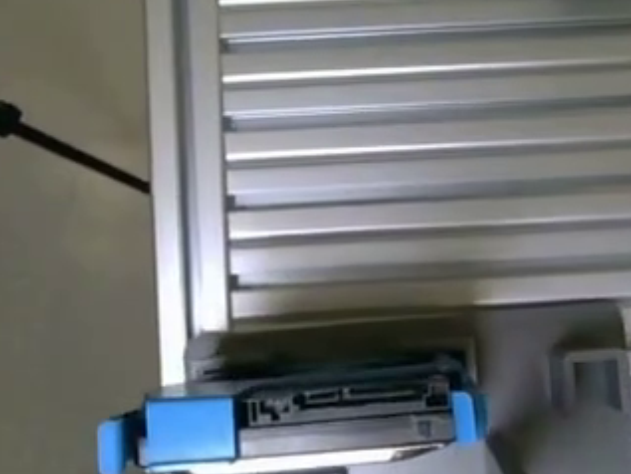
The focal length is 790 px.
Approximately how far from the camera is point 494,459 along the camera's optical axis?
342 millimetres

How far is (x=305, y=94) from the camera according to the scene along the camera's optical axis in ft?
1.323

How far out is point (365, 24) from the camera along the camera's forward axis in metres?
0.402

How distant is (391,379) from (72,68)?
3.815ft

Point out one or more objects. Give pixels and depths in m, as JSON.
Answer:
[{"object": "grey fixture", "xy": [558, 381], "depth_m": 0.353}, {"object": "disk", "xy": [331, 413], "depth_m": 0.235}]

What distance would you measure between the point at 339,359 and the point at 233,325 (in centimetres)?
5.8

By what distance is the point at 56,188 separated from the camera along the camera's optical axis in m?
1.288

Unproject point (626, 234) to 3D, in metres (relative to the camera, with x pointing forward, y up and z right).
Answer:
(0.377, 0.002, 0.156)

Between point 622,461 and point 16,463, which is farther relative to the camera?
point 16,463

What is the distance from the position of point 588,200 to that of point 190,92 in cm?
21.1

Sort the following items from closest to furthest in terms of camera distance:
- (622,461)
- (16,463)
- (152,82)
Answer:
(622,461), (152,82), (16,463)

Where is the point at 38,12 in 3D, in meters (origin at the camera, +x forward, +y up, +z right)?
(1.311, 0.351, -0.428)

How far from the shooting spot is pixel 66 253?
1277 mm

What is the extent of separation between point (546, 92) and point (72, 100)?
3.407ft

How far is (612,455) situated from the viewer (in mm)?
363

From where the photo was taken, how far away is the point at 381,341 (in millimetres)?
380

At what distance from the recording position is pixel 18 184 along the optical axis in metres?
1.299

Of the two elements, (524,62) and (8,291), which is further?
(8,291)
